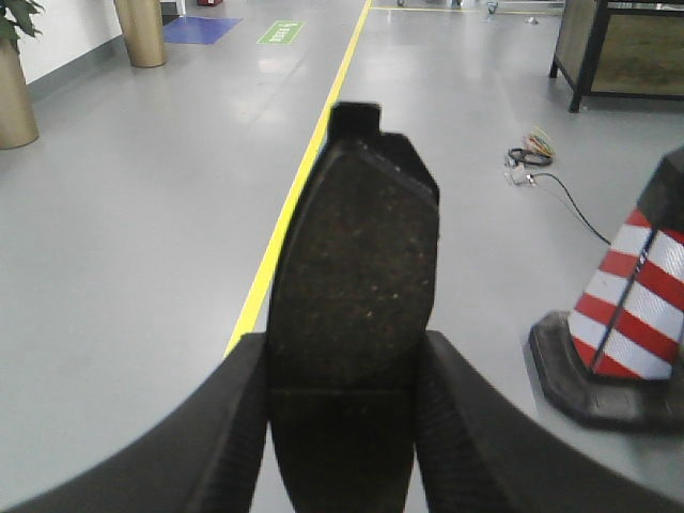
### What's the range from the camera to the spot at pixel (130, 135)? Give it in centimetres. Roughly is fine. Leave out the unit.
270

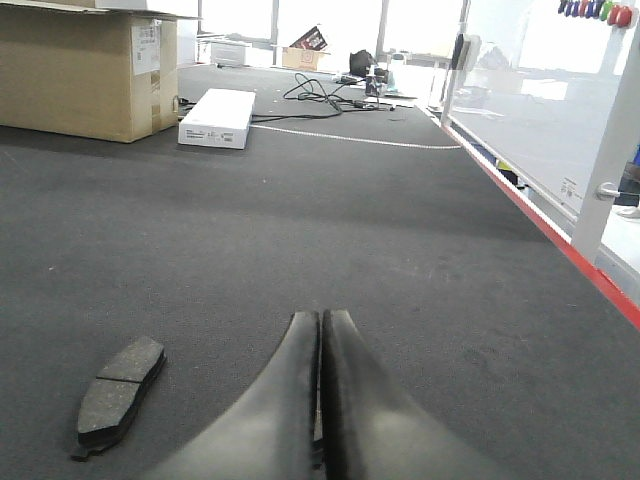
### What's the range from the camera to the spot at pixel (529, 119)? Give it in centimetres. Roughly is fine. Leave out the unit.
103

